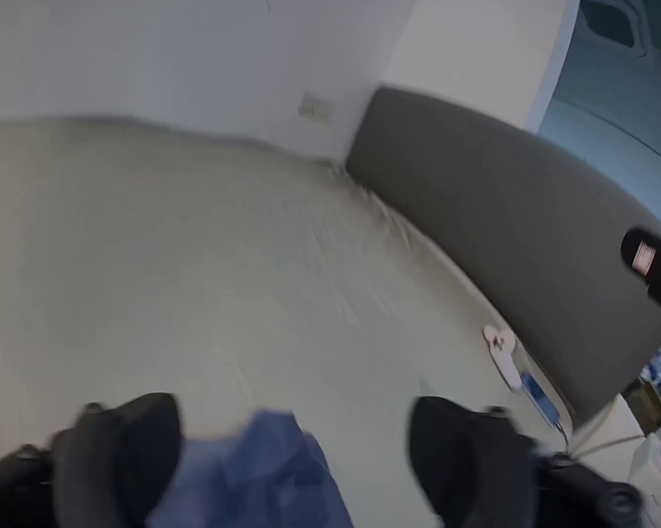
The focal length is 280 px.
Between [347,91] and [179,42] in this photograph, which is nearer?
[179,42]

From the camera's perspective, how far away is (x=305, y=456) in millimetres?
224

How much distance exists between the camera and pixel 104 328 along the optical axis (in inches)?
9.31

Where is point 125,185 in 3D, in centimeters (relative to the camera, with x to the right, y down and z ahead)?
(-45.1, -18.2, 48.4)

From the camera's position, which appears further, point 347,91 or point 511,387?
point 347,91

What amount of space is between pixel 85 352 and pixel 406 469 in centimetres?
38.8

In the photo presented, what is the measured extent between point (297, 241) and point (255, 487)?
472 mm

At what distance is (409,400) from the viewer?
0.352 m

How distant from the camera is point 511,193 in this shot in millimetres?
677

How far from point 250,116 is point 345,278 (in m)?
0.979

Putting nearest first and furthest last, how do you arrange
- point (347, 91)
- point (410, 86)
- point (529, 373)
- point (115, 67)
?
point (529, 373) → point (115, 67) → point (410, 86) → point (347, 91)

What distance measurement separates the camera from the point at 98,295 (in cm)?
26.3

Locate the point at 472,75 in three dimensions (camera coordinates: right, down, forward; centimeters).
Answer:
(56.4, -71.6, 81.8)

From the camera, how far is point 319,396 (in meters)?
0.304

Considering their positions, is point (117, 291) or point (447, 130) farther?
point (447, 130)

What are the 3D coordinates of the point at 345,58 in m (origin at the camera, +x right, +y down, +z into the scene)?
(0.101, -0.985, 1.091)

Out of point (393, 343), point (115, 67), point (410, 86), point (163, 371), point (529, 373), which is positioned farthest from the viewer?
point (410, 86)

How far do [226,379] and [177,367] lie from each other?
0.056m

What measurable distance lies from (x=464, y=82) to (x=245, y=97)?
0.916 metres

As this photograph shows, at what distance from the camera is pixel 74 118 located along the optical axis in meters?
0.707

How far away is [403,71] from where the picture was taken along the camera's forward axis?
44.12 inches

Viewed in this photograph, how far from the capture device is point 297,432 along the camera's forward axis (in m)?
0.246

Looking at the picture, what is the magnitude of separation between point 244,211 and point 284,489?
21.37 inches
